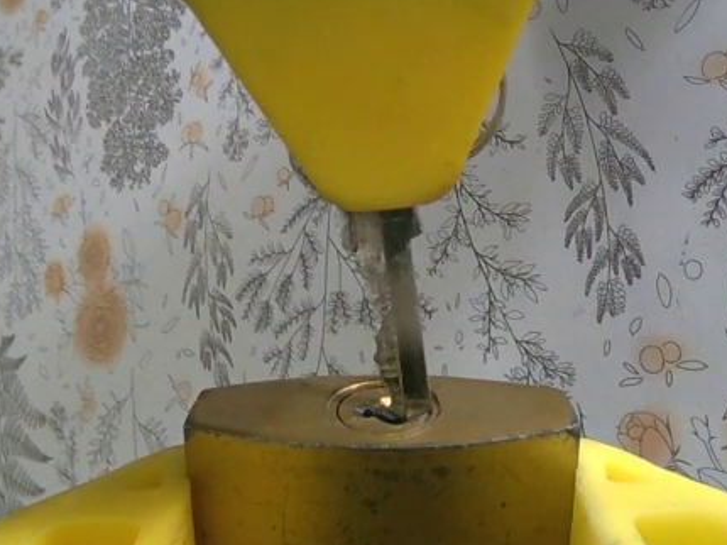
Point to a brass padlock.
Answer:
(379, 510)

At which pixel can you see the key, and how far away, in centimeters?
(401, 315), 8.1 centimeters

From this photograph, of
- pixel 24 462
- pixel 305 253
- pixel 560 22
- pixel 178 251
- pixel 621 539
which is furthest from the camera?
pixel 24 462

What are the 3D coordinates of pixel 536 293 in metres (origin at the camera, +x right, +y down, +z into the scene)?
(0.063, 0.008, 0.240)

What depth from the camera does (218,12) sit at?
0.176ft

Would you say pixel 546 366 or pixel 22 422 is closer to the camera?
pixel 546 366

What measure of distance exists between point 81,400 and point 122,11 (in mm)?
234

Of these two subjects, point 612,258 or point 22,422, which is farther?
point 22,422

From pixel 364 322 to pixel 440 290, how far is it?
0.037 meters

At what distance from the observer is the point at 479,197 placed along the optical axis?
256 millimetres

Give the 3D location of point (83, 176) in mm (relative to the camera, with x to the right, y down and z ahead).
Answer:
(-170, -58, 400)

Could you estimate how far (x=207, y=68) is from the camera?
35.1 centimetres

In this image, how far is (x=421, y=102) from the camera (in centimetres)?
6.3

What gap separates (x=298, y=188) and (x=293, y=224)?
0.055 feet

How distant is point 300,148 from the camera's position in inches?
2.68

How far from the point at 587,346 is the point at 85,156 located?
318 mm

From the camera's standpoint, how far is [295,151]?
0.069 meters

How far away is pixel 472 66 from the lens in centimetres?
6.0

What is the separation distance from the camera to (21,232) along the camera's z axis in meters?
0.431
